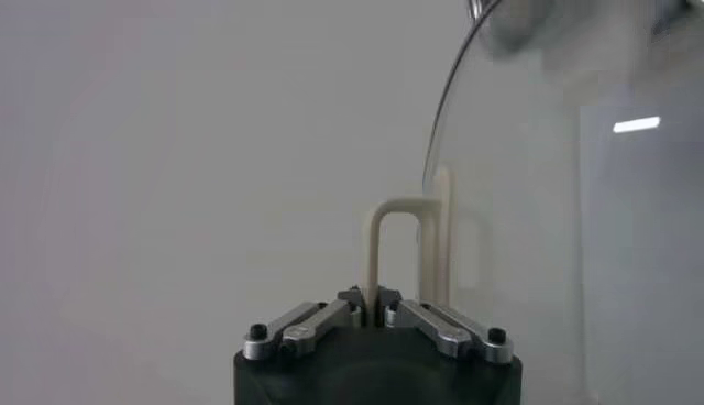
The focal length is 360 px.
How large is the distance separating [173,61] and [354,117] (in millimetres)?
318

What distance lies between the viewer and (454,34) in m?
0.55

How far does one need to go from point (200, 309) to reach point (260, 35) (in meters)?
0.46

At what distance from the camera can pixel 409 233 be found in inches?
22.46

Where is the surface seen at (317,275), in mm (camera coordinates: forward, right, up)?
(583, -59, -115)

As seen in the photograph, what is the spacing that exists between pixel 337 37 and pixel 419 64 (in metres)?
0.14

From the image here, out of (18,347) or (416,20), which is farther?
(18,347)

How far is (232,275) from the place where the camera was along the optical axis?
598 mm

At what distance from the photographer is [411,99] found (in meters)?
0.56

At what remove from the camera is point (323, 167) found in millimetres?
579

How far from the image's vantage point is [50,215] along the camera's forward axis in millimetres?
623

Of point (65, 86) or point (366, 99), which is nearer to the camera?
point (366, 99)

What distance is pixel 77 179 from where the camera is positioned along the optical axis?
61.7cm

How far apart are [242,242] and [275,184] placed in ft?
0.36

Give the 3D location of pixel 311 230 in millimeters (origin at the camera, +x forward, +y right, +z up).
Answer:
(583, -67, -42)

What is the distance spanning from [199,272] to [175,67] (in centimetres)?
34.2

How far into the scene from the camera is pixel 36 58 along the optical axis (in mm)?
610

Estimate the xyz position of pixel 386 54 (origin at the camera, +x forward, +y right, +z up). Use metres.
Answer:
(0.566, 0.051, 0.234)

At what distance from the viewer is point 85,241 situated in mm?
620

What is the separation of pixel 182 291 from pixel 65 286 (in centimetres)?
21.4

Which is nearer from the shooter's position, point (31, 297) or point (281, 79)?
point (281, 79)
